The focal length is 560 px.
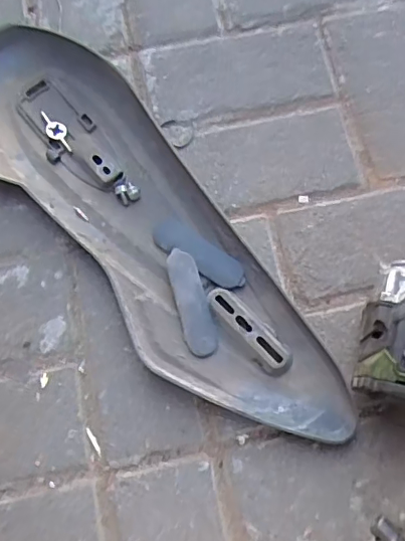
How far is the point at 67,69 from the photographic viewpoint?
1.754ft

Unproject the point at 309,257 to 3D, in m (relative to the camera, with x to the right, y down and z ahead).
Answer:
(0.097, -0.012, 0.511)

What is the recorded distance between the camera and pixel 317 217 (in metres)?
0.52

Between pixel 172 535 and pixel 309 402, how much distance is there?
0.15m

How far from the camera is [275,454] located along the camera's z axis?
472 millimetres

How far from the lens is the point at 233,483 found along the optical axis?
1.527 ft

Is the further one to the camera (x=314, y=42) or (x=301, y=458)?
(x=314, y=42)

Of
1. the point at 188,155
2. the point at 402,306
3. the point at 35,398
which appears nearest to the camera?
the point at 402,306

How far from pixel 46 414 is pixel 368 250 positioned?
0.32 m

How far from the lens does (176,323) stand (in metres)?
0.49

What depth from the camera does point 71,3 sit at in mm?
581

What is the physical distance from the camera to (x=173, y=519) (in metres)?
0.46

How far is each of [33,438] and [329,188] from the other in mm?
346

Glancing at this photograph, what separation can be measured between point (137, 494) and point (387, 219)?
12.82 inches

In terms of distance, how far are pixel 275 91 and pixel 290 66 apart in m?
0.03

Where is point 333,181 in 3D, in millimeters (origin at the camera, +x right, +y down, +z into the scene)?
(124, -85, 532)

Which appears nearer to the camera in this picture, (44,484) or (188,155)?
(44,484)

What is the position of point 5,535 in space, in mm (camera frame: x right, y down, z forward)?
(-159, 213, 458)

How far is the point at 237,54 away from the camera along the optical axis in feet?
1.85

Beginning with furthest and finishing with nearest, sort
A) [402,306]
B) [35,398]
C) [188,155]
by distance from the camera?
[188,155] > [35,398] > [402,306]

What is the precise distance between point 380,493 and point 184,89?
40.7cm

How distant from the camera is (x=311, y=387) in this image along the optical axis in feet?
1.56

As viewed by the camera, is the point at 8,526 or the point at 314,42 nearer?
the point at 8,526
